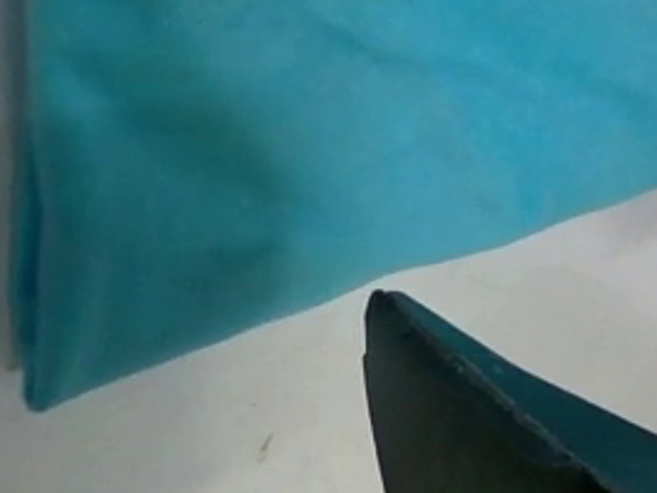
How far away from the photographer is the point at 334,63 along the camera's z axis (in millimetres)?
179

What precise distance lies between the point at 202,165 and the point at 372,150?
1.71 inches

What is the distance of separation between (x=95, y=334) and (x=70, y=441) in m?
0.037

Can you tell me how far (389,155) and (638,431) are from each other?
0.342 ft

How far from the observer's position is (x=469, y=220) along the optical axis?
0.226 meters

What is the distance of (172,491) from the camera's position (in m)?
0.213

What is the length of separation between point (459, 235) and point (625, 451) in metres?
0.135

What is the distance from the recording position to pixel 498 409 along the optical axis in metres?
0.101

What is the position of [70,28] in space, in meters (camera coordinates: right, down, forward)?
(-0.037, -0.031, 0.136)

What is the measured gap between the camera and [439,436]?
11.5cm

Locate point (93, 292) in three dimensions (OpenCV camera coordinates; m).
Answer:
(-0.038, 0.007, 0.154)

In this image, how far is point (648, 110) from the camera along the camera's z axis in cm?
25.5

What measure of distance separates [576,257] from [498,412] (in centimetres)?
22.6

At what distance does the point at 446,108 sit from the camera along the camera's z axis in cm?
21.2

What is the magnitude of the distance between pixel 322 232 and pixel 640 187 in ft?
0.395

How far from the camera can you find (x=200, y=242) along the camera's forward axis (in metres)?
0.165

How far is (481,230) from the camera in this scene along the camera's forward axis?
23.1 cm

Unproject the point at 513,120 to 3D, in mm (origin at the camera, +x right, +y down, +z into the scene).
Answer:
(41, -29, 230)
